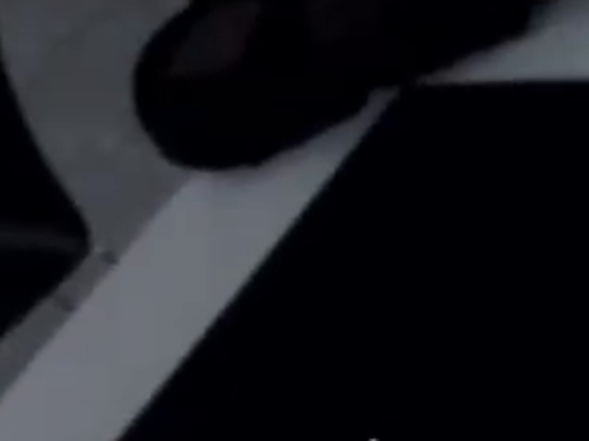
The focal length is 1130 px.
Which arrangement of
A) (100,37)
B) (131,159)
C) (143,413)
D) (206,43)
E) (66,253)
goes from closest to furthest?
(143,413) → (206,43) → (66,253) → (131,159) → (100,37)

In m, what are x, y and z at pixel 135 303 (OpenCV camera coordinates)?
(-0.138, 0.072, 0.967)

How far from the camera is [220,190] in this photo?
105.6 centimetres

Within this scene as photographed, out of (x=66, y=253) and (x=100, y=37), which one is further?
(x=100, y=37)

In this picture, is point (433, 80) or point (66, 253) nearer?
point (433, 80)

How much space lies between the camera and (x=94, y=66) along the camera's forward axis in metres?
4.177

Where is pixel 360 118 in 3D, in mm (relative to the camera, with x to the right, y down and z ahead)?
(61, -94, 1033)

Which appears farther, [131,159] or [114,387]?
[131,159]

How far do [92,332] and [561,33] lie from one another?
1.623 ft

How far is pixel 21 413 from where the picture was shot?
91.8cm

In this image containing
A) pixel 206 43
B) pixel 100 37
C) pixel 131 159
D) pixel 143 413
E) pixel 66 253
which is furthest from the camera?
pixel 100 37

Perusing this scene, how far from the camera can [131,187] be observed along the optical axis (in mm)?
3186

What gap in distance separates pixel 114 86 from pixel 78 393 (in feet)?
10.127

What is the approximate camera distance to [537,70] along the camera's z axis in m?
0.939

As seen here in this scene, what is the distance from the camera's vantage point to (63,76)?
425.5 cm

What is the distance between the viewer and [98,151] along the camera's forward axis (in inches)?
138.09

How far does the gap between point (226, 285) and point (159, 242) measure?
0.137 meters

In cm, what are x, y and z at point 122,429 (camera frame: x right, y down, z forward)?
(-12.9, 15.7, 83.0)

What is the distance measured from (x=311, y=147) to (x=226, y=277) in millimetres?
171

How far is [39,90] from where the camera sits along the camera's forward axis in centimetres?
427.4

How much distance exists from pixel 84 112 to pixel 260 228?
9.839ft

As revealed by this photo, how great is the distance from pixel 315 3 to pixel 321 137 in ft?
0.444

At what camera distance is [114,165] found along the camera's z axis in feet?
11.050
